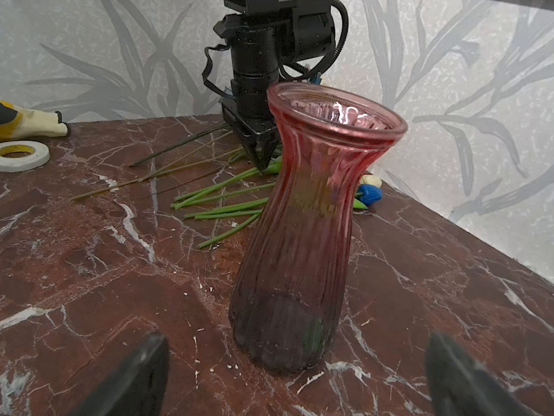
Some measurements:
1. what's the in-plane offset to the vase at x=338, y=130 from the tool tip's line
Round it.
Right by 3 cm and up by 2 cm.
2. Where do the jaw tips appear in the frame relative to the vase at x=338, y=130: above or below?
Below.
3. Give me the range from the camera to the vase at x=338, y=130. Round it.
18 cm.
